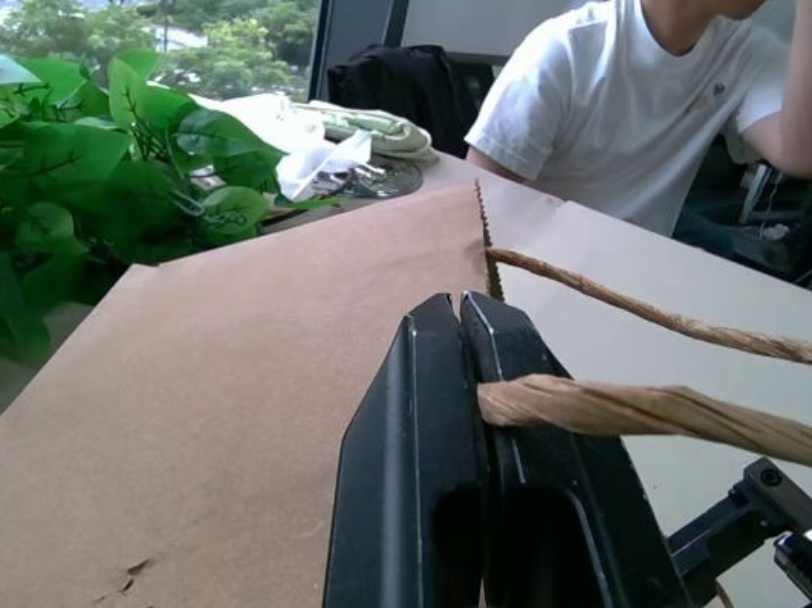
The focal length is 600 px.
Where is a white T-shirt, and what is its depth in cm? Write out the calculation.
Position in the image: (604, 119)
Endpoints: (522, 45), (712, 140)
Apparent size = sqrt((712 - 522)^2 + (140 - 45)^2) = 212 px
Physical size ≈ 31.3 cm
Depth = focal length * physical size / apparent size = 600 * 31.3 / 212 = 88.6 cm
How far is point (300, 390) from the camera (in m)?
0.133
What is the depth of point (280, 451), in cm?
12.2
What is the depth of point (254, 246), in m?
0.201
